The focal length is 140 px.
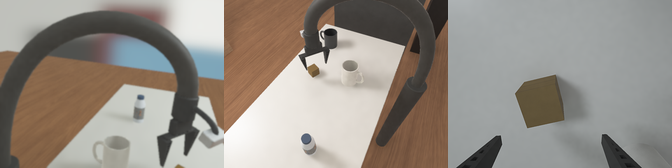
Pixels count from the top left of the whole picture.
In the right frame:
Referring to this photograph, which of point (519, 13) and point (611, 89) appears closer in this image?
point (519, 13)

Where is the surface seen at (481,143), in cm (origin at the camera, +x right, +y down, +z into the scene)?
(-11.1, 8.4, 20.2)

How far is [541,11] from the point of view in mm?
153

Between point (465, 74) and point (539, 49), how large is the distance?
0.095 meters

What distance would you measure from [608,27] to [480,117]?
0.195 metres

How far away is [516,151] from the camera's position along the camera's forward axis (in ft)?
0.677

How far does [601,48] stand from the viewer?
165mm

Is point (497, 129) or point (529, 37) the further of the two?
point (497, 129)

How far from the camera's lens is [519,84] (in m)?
0.177

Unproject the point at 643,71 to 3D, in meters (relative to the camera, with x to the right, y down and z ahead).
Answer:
(0.101, -0.015, 0.174)

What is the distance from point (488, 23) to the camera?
15.6cm

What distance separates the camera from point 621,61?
0.557 feet

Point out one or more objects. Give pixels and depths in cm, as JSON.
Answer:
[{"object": "cube", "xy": [540, 101], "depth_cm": 14.1}]

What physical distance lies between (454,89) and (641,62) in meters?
0.230

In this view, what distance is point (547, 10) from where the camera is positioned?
0.502 ft

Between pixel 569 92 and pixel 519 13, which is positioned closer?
pixel 519 13

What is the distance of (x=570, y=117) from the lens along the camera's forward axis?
191 mm

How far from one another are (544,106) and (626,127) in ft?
0.409
